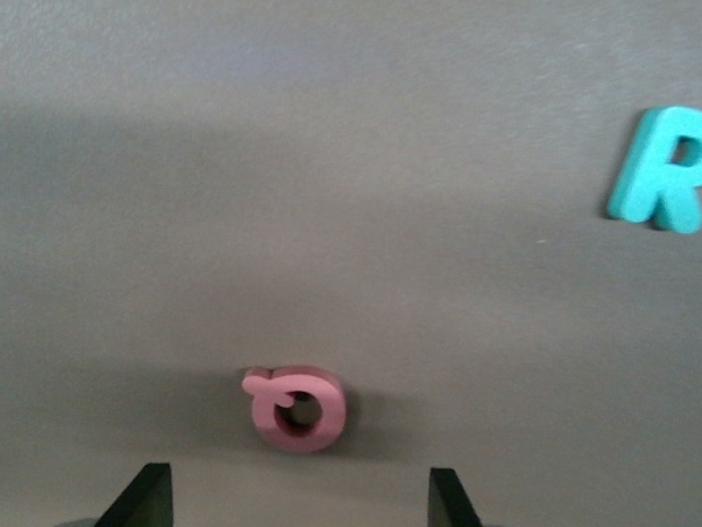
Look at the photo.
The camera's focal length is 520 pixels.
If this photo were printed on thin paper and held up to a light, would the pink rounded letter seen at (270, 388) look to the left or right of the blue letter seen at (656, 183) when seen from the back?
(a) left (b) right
(b)
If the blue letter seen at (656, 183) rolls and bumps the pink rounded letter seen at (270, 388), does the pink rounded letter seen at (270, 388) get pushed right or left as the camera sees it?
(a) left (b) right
(a)
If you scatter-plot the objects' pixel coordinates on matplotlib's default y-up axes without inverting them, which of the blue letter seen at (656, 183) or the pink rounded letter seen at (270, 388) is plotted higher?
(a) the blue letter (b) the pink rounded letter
(b)
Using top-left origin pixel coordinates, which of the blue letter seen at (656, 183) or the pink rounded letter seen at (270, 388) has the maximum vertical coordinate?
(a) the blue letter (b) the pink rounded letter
(b)
